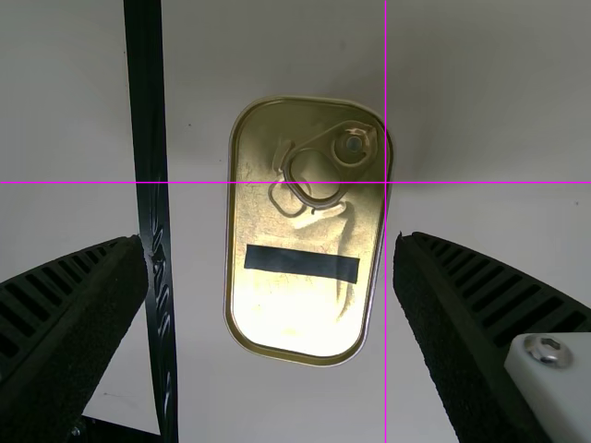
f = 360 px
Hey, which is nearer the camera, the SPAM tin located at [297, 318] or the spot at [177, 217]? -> the SPAM tin located at [297, 318]
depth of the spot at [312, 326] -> 5.6 inches
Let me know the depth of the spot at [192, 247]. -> 7.7 inches
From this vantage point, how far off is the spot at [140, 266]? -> 4.5 inches
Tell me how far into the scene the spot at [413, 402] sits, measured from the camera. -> 7.9 inches
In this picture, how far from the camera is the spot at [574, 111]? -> 5.7 inches
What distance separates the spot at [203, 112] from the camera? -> 6.8 inches
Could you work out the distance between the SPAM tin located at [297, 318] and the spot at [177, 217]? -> 3.6 inches
